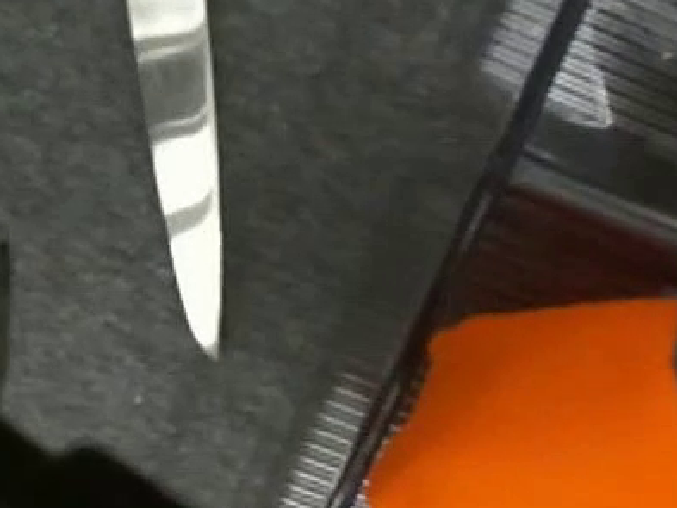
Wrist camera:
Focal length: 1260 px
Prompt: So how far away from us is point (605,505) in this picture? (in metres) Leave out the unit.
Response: 0.200

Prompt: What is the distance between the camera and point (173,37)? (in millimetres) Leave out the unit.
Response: 235

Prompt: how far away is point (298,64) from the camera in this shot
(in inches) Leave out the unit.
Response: 9.7

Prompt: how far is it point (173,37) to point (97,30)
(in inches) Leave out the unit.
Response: 0.6

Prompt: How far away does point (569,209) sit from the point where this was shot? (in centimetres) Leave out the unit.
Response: 26.5

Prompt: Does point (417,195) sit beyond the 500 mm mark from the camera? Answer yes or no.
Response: No

